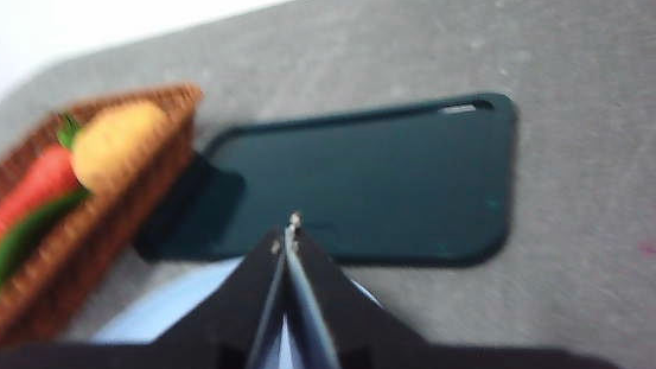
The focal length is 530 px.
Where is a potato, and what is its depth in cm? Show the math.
Pixel: (116, 145)
Endpoints: (77, 177), (157, 107)
Span in the image = √((157 - 77)² + (177 - 107)²) = 106 px
Real span ≈ 8.7 cm
Depth = focal length · real span / span in the image = 530 · 8.7 / 106 = 43.5 cm
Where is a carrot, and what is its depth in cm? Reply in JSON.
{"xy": [16, 203], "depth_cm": 45.6}
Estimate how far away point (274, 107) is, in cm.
52.3
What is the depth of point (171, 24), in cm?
87.6
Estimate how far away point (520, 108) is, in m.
0.379
